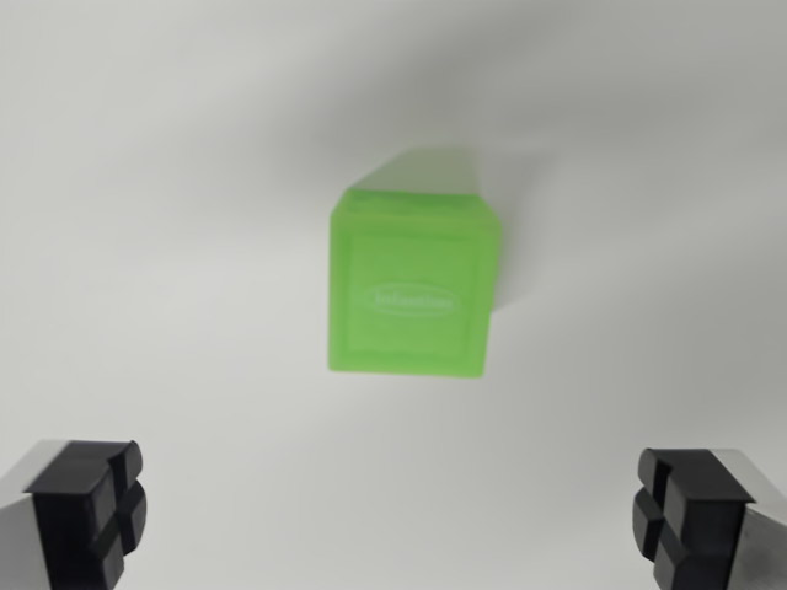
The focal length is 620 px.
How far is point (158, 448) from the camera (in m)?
0.278
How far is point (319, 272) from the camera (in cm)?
25.3
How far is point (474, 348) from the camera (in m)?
0.198
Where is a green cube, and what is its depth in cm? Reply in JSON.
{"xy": [413, 230], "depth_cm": 18.9}
